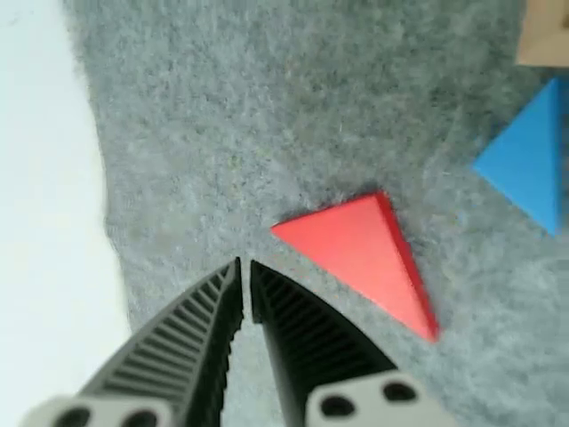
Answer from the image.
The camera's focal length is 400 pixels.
How much distance separates the camera from the red triangle at (364, 253) (metres)? Return JSON.
=> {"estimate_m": 0.169}
How far off is the spot at (444, 399) from whoever took this picture (metres)? Return JSON.
=> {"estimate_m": 0.168}
Which is closer: the spot at (562, 196), the spot at (343, 299)? Return JSON.
=> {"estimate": "spot at (562, 196)"}
